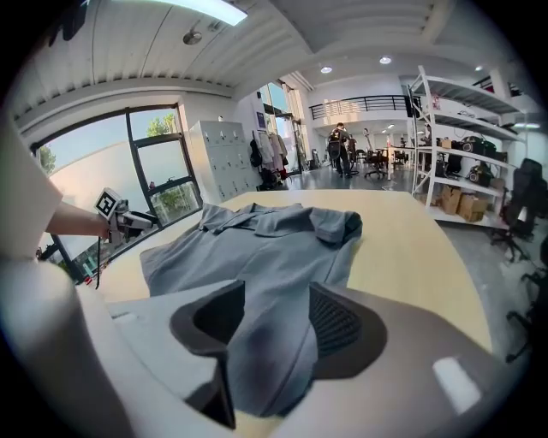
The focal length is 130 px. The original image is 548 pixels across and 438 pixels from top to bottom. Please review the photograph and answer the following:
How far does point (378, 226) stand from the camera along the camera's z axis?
10.76 inches

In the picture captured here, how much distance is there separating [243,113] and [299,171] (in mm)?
3219

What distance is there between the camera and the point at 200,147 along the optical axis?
66.85 inches

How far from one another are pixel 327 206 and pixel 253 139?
118.03 inches

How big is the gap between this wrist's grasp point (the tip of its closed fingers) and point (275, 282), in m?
0.084

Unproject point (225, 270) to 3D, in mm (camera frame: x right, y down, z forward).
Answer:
(-88, 93, 212)

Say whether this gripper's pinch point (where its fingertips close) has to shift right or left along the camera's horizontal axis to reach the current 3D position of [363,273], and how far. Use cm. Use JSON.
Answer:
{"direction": "right", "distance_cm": 14.8}

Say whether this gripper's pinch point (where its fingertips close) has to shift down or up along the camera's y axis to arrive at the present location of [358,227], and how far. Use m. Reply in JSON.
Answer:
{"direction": "up", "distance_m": 0.035}

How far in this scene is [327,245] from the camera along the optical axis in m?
0.237

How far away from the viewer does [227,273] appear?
207 millimetres

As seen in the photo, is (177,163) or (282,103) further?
(282,103)

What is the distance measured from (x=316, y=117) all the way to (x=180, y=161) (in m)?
7.083

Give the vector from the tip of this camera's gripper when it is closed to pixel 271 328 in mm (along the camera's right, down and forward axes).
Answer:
(3, 71, 13)

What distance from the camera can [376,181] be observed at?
2361 mm

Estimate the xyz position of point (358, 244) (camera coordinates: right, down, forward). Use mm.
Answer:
(171, 53, 237)

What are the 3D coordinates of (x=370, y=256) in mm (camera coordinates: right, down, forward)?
(174, 69, 200)

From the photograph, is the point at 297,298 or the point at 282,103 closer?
the point at 297,298

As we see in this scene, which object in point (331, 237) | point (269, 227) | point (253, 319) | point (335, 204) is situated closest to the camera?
point (253, 319)

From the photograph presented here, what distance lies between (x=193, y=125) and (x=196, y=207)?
1.552m

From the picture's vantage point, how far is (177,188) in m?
2.003

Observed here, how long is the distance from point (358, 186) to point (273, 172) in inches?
80.21

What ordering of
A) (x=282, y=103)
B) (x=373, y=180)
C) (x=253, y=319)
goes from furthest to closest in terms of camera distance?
(x=282, y=103) → (x=373, y=180) → (x=253, y=319)

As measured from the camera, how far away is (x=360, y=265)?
0.189 meters

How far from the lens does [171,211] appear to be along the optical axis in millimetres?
1945

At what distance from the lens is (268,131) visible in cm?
334.0

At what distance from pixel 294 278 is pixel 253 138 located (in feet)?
10.930

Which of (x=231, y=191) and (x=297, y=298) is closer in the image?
(x=297, y=298)
